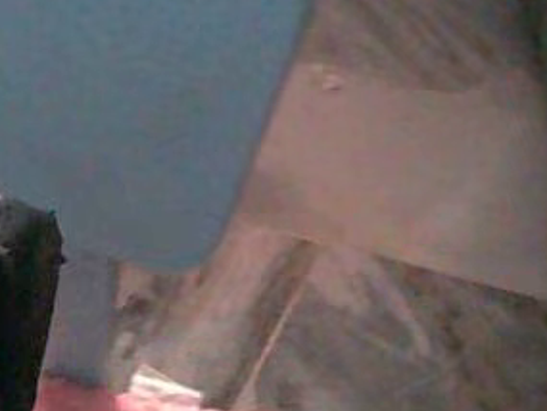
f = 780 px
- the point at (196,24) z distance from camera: 27.9 centimetres.
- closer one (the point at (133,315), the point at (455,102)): The point at (133,315).
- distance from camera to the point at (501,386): 88.0 centimetres.
